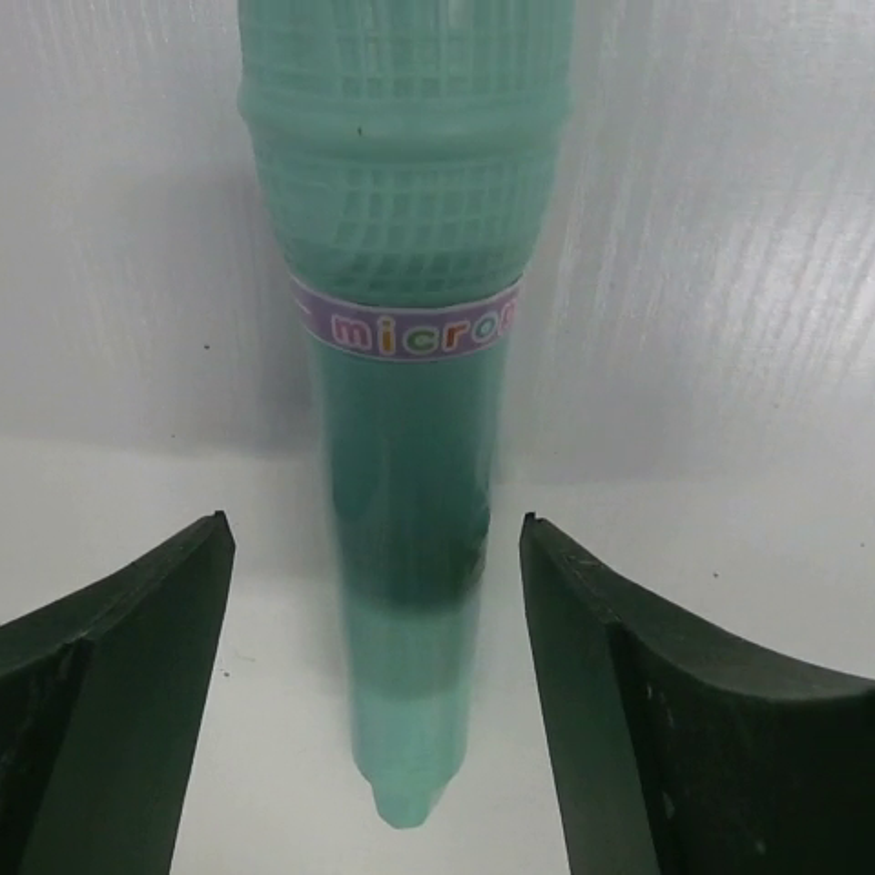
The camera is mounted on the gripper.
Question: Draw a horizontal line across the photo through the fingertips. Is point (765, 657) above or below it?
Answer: Below

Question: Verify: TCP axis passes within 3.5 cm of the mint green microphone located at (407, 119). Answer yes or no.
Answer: No

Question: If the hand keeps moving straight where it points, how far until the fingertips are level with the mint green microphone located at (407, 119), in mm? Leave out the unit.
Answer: 10

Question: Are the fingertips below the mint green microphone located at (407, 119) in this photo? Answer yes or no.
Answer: Yes

